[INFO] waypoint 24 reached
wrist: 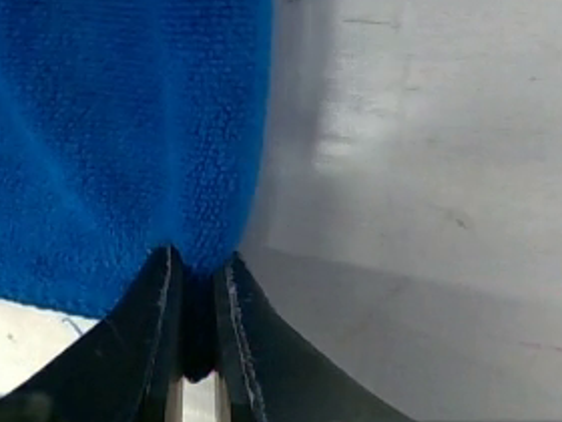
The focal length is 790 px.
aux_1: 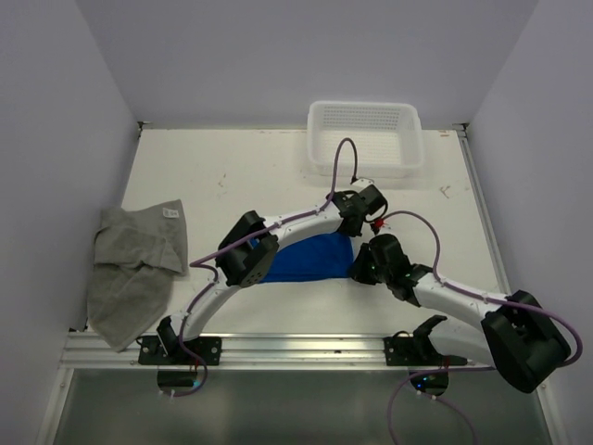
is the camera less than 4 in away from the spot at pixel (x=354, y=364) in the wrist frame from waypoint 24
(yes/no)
no
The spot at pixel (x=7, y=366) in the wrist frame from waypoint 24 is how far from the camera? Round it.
7 in
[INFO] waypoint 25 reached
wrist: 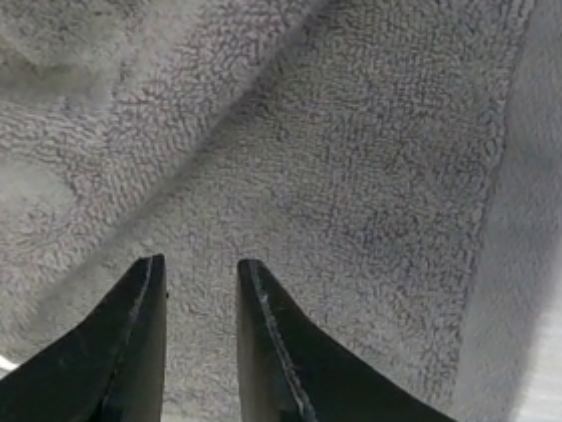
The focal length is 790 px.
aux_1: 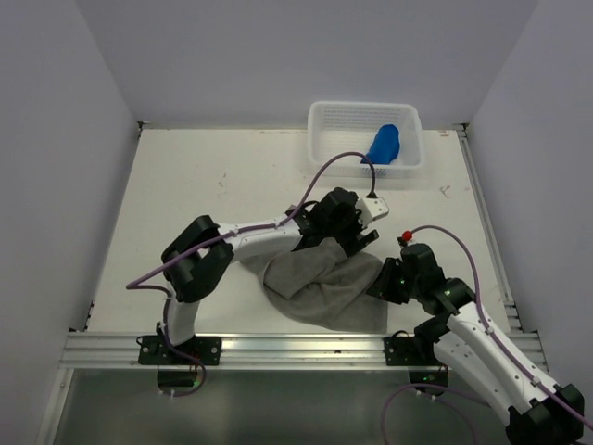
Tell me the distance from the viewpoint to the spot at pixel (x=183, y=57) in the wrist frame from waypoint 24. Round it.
6 in
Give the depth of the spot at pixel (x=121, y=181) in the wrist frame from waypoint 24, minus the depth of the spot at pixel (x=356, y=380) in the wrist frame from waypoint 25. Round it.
3 in
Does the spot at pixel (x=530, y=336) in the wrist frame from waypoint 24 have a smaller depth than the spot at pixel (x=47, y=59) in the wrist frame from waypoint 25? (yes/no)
yes
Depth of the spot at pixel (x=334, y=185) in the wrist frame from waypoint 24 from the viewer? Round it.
6 in
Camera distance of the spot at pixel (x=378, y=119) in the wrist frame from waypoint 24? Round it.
5 in
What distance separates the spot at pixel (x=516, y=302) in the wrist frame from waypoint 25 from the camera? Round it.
7 in
